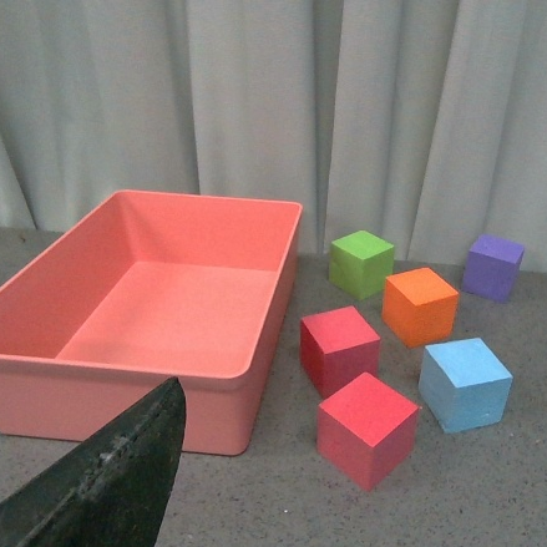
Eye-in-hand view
If the camera fired its flash, would the purple cube located at x=495, y=256 catch more of that light than the blue block located at x=464, y=383?
Answer: No
Does reaching the blue block located at x=464, y=383 with the camera take a longer move than reaching the purple cube located at x=495, y=256?
Answer: No
